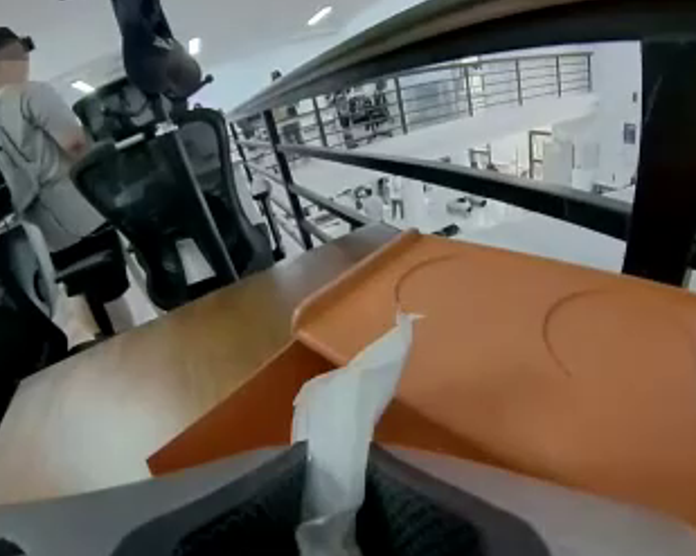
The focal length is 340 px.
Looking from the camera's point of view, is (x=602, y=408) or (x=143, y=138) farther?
(x=143, y=138)

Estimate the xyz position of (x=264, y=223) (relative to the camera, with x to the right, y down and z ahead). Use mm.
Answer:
(-370, -241, 1488)

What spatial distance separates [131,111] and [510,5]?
938 millimetres

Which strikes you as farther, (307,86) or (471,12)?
(307,86)

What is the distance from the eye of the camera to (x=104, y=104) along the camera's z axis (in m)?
0.770

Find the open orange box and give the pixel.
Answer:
[577,370]

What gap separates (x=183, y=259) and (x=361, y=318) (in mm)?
1100

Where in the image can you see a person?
[23,145]

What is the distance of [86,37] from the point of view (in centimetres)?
303.4

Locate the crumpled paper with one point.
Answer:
(334, 482)

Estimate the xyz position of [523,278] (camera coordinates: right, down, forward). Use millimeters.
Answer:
(111, 0, 205)

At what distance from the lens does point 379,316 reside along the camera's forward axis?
21.1 cm

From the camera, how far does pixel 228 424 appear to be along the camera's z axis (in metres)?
0.198

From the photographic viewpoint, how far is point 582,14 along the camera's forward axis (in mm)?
199

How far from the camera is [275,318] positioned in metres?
0.388

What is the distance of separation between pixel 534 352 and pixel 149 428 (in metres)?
0.316

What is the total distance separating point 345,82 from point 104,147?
75.1 cm

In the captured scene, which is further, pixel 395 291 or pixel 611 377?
pixel 395 291

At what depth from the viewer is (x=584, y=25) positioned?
8.09 inches

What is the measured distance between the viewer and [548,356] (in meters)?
0.153
